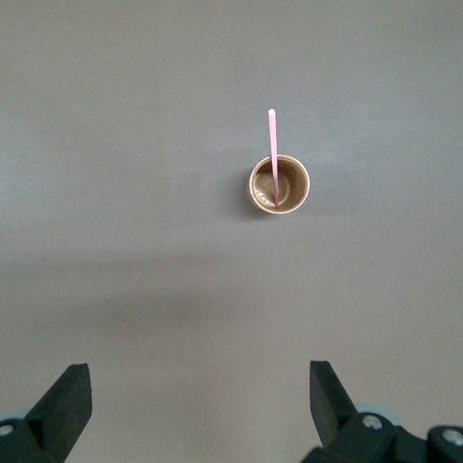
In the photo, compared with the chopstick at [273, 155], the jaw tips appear lower.
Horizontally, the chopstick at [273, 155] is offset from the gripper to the right.
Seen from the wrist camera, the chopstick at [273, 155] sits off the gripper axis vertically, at 0.124 meters up.
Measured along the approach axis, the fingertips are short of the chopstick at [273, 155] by 0.360 meters.
